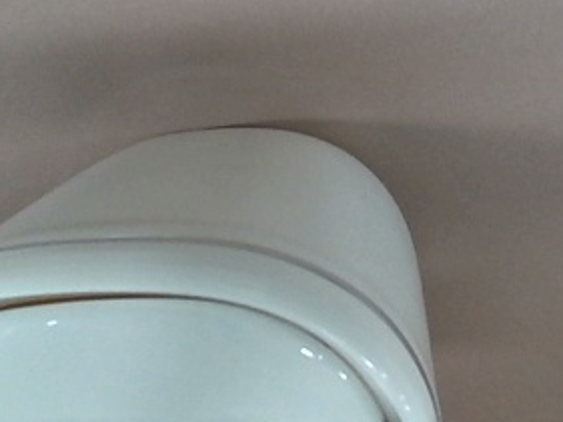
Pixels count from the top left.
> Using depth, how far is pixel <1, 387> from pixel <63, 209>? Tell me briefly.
Just about 4.4 cm.
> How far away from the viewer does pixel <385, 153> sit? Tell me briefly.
Pixel <385, 153> sits about 26.0 cm away.
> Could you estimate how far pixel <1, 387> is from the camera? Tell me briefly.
Approximately 16.4 cm.
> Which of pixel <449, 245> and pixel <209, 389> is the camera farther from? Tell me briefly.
Pixel <449, 245> lies farther out.
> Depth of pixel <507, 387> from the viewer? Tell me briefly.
Pixel <507, 387> sits about 28.5 cm away.
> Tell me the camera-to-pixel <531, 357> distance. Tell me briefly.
Close to 27.9 cm.
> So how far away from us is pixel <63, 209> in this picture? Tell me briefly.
It's roughly 18.8 cm from the lens.
